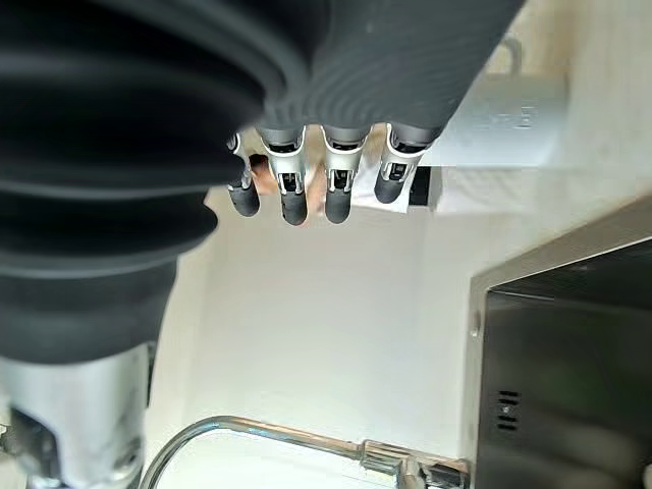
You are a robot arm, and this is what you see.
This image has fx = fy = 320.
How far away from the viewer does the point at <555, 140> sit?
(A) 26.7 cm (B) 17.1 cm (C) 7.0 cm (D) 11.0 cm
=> A
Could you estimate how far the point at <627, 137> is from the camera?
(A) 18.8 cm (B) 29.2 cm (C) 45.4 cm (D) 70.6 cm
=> A
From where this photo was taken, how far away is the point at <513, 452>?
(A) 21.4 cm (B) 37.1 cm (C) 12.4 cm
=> B
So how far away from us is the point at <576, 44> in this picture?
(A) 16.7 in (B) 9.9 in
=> B
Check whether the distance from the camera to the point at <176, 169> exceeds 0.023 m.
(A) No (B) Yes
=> B
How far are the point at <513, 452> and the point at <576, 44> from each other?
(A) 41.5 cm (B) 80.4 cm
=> A
